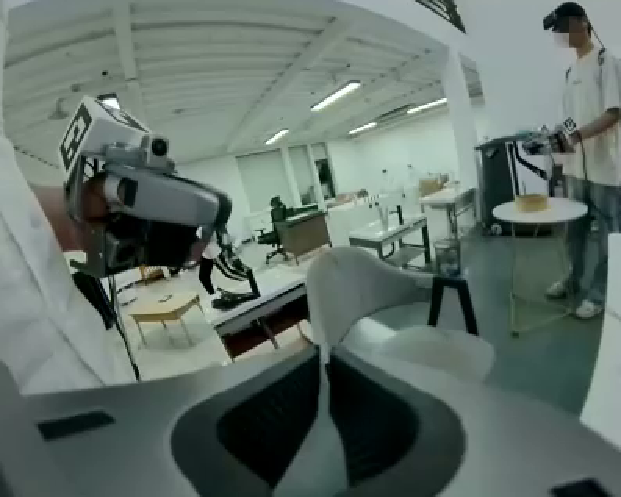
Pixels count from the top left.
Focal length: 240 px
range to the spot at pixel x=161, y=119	2.96 meters
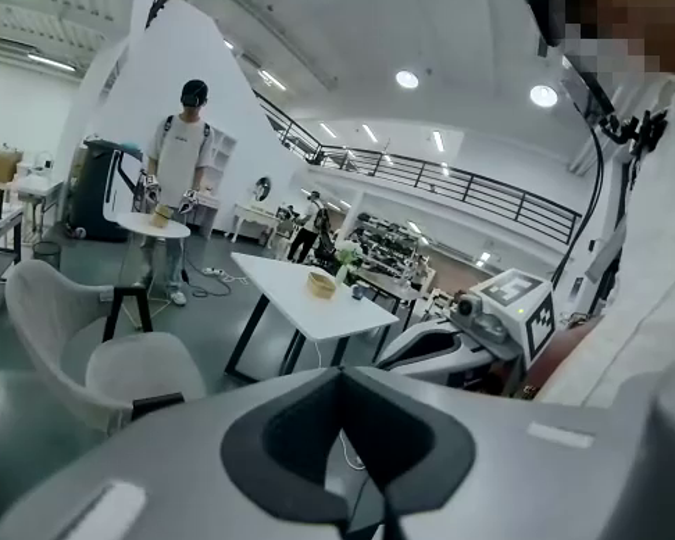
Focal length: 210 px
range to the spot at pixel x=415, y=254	4.95 meters
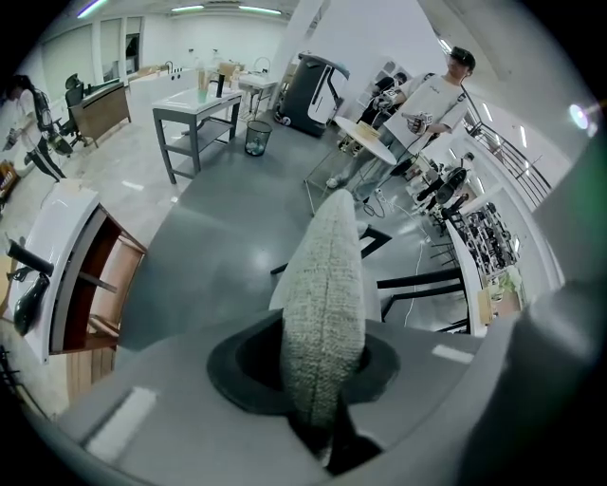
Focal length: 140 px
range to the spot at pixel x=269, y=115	1.78 meters
